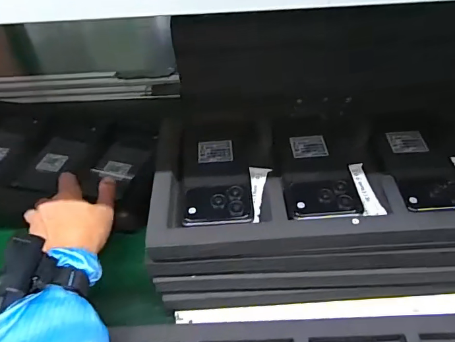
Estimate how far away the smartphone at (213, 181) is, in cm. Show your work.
Edges: (217, 125), (217, 224)
True span across the line of sight ≈ 10.9 cm
Span in pixels = 224 - 125 = 99 px
Focal length ≈ 390 px
Depth = focal length · true span / span in pixels = 390 · 10.9 / 99 = 42.9 cm
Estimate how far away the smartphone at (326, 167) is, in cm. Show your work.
Edges: (320, 118), (320, 217)
True span across the line of sight ≈ 11.0 cm
Span in pixels = 217 - 118 = 99 px
Depth = focal length · true span / span in pixels = 390 · 11.0 / 99 = 43.3 cm
